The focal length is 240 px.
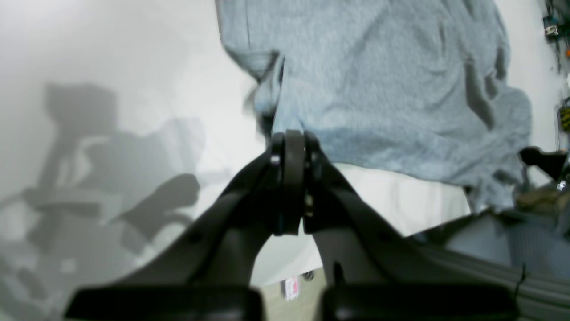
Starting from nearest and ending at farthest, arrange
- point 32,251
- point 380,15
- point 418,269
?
point 418,269
point 32,251
point 380,15

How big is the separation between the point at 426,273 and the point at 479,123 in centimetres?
54.0

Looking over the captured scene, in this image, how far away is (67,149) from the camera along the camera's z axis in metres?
0.20

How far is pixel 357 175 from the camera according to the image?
342 millimetres

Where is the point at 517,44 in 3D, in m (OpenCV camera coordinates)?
(0.549, -0.286, 0.573)

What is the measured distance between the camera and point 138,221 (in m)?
0.22

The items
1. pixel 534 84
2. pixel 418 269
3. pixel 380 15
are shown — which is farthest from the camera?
pixel 534 84

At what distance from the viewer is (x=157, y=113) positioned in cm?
23.0

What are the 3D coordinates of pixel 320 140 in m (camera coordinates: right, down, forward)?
(0.035, -0.026, 0.272)

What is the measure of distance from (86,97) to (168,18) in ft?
0.35

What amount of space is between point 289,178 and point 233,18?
9.15 inches

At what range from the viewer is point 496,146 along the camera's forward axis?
1.586ft

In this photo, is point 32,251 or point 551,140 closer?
point 32,251

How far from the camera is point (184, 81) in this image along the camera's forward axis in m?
0.24

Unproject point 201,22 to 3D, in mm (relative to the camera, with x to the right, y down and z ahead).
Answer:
(-90, -144, 246)

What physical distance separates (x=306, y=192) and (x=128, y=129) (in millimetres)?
199

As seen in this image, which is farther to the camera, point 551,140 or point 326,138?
point 551,140

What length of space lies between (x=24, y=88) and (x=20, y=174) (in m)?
0.07

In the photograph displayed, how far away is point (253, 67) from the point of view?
26.1 centimetres

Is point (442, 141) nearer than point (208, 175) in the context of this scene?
No

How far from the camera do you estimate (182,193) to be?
0.24 m

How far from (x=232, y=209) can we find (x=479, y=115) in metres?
0.56

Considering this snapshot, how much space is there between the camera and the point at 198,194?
0.799ft
